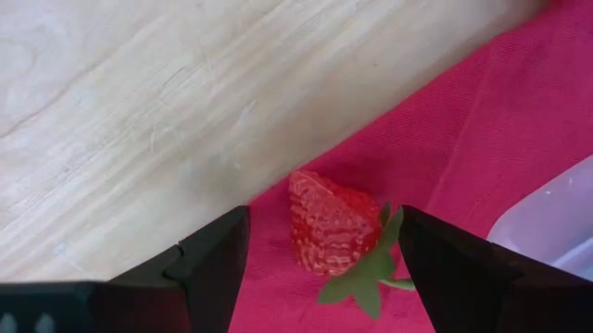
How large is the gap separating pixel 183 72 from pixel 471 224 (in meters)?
0.12

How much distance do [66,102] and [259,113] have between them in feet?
0.20

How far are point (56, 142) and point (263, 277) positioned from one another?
87 millimetres

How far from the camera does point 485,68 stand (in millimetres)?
100

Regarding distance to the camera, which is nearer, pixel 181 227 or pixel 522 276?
pixel 522 276

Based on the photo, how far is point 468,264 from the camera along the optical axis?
0.224 ft

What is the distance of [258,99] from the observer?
3.99 inches

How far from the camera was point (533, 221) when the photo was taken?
0.13 meters

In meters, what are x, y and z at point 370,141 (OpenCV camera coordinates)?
(0.025, -0.010, 0.104)

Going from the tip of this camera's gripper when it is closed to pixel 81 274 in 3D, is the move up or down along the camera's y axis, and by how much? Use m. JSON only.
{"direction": "down", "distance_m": 0.022}

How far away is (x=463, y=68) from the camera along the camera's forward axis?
9.9 centimetres

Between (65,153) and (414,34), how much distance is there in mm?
124

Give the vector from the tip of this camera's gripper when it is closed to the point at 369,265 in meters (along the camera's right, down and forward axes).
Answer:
(0.014, 0.014, -0.007)

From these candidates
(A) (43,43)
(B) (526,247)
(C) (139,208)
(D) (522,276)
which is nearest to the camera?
(D) (522,276)

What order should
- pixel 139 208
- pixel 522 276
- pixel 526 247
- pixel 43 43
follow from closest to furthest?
pixel 522 276 < pixel 43 43 < pixel 139 208 < pixel 526 247

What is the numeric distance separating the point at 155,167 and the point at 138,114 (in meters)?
0.02

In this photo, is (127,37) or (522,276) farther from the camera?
(127,37)

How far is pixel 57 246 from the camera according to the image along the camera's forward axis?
4.34 inches

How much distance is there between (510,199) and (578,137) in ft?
0.11

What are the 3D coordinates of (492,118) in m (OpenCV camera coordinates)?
(0.069, -0.018, 0.107)

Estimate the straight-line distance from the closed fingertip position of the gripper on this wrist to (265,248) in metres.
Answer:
0.03

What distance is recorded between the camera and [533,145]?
0.371ft

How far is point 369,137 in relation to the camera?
104 millimetres

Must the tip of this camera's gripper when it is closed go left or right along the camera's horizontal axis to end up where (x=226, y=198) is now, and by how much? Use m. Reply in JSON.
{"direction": "left", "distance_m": 0.037}

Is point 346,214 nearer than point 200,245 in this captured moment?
No

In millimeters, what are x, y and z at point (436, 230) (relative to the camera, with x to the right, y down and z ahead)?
(38, 17, 82)

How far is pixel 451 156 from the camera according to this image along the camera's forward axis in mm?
110
